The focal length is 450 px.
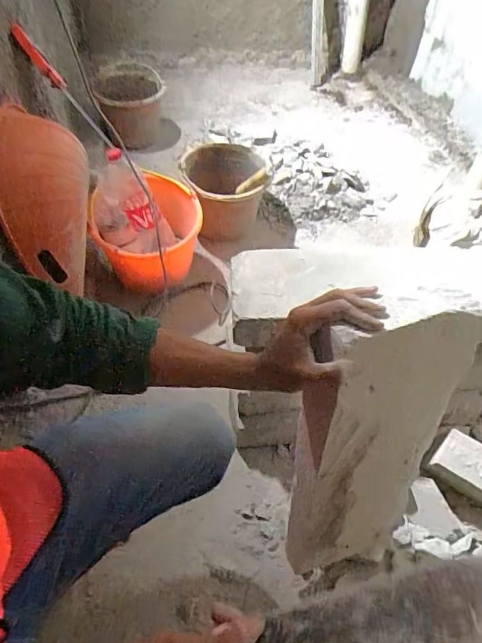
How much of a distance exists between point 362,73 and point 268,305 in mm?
1798

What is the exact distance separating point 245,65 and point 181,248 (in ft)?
4.52

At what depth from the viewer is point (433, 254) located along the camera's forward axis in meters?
0.92

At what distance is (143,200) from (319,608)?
0.94 m

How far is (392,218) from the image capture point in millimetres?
1474

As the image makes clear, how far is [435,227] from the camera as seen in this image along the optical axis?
1.10m

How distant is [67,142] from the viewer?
91.5 cm

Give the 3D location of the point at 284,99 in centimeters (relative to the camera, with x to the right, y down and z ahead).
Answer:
(18.4, -93.2, 189.2)

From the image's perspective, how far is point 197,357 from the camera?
499 millimetres

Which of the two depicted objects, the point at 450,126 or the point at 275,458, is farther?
the point at 450,126

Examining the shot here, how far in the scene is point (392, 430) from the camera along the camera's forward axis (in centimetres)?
58.0

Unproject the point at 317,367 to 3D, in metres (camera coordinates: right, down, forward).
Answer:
(0.079, 0.048, 0.465)

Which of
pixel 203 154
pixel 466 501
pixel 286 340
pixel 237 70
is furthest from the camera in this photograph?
pixel 237 70

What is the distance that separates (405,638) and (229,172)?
1.22 meters

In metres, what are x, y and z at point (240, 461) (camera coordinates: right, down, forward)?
(-0.001, 0.286, 0.918)

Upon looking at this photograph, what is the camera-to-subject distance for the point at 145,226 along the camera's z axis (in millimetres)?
1106

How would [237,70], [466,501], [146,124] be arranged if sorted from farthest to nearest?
[237,70] → [146,124] → [466,501]

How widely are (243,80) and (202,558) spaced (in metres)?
1.96

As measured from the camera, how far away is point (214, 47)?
2.00 meters

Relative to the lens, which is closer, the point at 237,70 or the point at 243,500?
the point at 243,500

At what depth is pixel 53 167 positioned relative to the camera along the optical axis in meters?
0.87

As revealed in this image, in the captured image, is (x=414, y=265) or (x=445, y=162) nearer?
(x=414, y=265)

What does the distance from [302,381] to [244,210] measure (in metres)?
0.85
